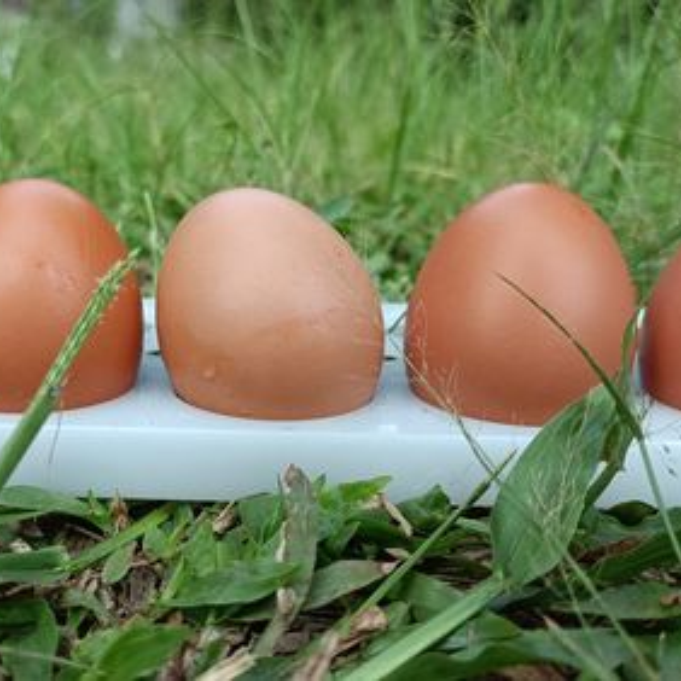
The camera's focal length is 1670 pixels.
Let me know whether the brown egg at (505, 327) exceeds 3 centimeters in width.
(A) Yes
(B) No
A
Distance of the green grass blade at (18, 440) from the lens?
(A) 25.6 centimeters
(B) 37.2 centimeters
A
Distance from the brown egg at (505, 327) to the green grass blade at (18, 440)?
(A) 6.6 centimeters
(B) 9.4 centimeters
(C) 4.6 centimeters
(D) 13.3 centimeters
D
